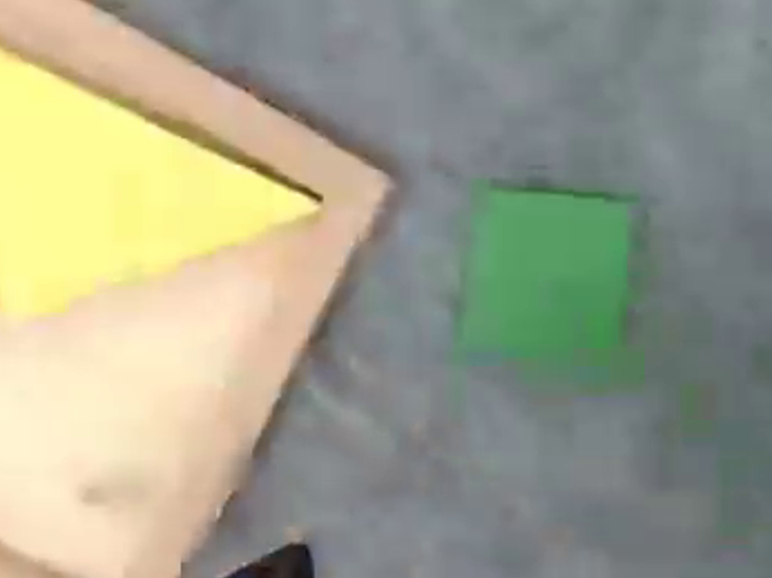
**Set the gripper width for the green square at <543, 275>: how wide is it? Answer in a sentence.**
Measured across, the green square at <543, 275> comes to 4 centimeters.

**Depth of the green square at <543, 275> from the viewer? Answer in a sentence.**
The green square at <543, 275> is at a depth of 22 centimeters.

